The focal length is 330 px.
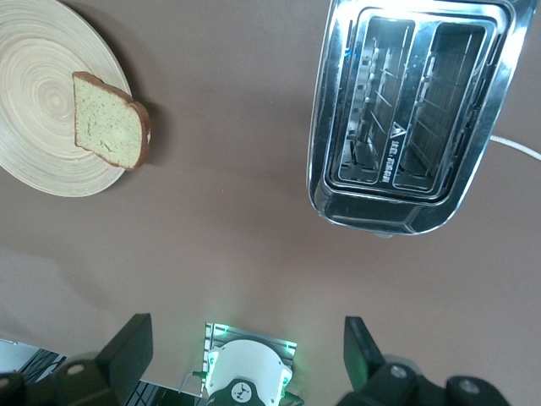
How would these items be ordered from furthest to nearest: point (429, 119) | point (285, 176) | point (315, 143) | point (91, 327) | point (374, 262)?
point (91, 327)
point (374, 262)
point (285, 176)
point (429, 119)
point (315, 143)

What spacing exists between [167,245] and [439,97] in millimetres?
508

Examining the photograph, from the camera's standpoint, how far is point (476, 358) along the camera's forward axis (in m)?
0.614

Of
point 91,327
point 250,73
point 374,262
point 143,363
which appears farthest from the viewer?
point 91,327

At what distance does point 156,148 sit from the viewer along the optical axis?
0.539m

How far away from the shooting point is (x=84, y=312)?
0.749 meters

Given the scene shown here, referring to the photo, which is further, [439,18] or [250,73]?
[250,73]

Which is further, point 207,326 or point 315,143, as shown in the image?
point 207,326

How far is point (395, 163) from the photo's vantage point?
30.0 cm

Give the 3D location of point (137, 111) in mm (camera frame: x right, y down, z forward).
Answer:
(-186, -128, 447)

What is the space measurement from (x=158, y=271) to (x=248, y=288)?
0.611 feet

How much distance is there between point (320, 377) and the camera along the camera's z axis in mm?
710

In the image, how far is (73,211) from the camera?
0.625 metres

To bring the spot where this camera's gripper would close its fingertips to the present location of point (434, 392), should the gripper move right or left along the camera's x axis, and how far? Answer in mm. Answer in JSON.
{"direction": "right", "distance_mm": 61}

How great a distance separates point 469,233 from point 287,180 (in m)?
0.297

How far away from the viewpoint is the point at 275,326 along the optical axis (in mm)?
665

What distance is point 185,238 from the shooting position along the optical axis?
1.993ft

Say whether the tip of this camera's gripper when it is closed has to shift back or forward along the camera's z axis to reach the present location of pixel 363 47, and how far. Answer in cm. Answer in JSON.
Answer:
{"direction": "forward", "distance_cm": 10.3}

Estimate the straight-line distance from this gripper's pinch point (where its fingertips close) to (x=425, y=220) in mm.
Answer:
228

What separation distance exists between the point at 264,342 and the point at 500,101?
604 mm

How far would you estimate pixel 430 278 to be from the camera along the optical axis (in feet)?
1.826

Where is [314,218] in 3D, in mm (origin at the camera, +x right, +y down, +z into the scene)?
(69, 24, 544)

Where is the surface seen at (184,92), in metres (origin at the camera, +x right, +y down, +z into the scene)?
(-0.132, -0.168, 0.490)

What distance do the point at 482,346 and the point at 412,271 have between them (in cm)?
21.6

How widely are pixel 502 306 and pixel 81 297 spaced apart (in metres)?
0.842

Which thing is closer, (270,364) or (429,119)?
(429,119)

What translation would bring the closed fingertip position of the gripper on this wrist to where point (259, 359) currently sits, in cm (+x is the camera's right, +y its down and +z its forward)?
(-1.5, 25.3, 49.4)
